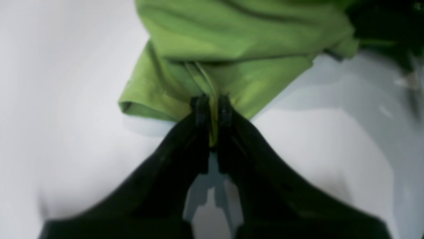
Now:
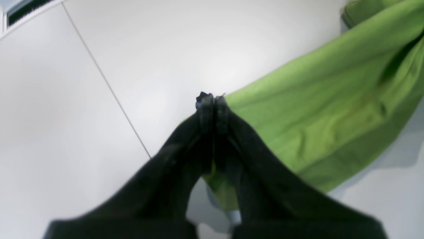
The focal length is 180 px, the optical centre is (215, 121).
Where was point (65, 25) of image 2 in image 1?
out of view
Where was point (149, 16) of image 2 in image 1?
out of view
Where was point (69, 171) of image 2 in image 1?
out of view
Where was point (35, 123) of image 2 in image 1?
out of view
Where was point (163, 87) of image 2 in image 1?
out of view
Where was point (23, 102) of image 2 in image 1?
out of view
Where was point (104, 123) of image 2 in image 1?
out of view
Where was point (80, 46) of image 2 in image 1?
out of view
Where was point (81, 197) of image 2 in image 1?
out of view
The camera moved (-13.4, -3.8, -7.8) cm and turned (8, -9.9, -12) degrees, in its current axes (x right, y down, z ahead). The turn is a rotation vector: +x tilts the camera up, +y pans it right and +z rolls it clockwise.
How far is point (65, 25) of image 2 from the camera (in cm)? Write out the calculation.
In image 1: out of view, so can't triangulate
Depth by eye: about 26.6 cm
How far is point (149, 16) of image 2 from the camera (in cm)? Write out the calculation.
In image 1: out of view, so can't triangulate
Depth by eye: about 26.3 cm
